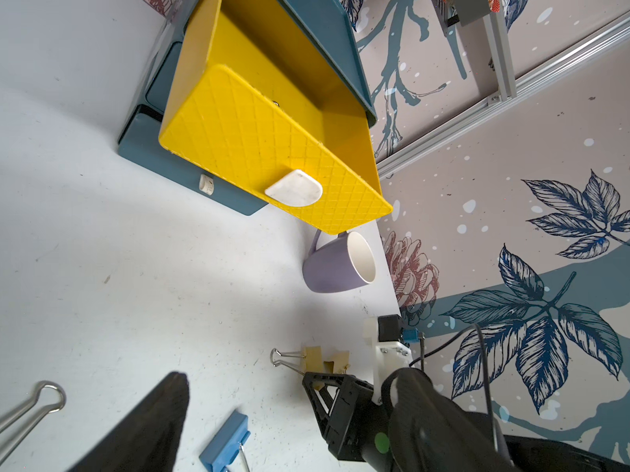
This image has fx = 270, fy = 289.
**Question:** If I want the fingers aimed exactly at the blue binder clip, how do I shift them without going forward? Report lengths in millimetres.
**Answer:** Translate 66mm left and 200mm down.

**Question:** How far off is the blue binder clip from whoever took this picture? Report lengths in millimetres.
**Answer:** That's 252mm.

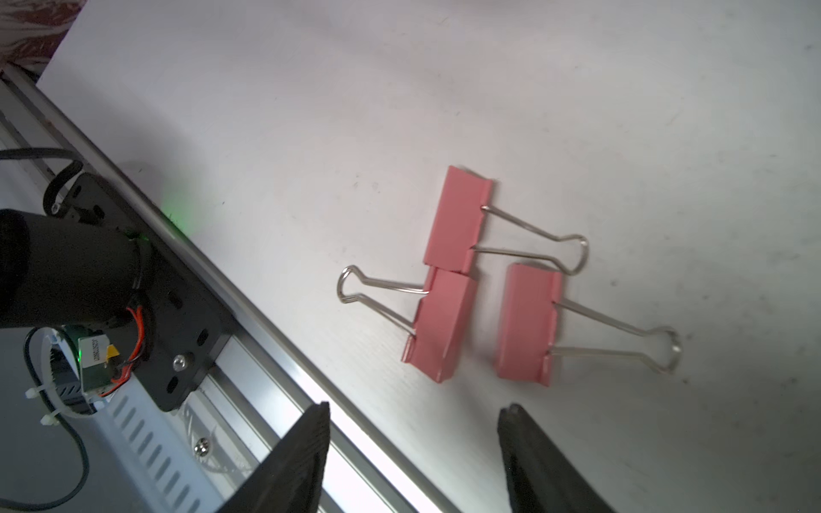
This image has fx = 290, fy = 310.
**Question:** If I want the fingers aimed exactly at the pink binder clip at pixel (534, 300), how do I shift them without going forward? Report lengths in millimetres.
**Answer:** Translate 58mm right and 8mm up.

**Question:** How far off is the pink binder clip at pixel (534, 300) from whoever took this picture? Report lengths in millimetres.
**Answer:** That's 138mm.

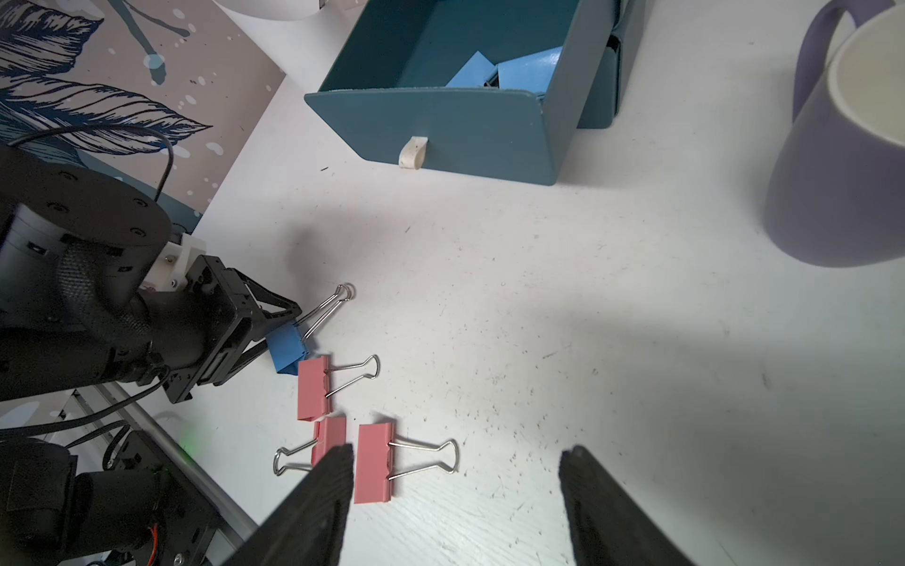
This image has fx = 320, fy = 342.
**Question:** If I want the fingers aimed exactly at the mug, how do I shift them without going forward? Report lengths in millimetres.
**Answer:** Translate 179mm right and 51mm up.

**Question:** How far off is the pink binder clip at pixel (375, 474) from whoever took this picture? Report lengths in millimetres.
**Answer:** That's 242mm.

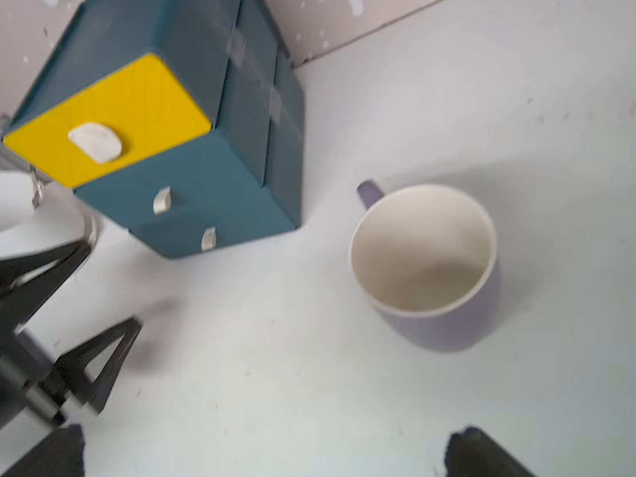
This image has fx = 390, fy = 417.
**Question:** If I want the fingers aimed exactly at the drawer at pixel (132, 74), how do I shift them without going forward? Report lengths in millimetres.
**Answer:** Translate 92mm left and 57mm up.

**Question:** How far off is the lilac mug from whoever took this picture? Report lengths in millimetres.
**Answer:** That's 283mm.

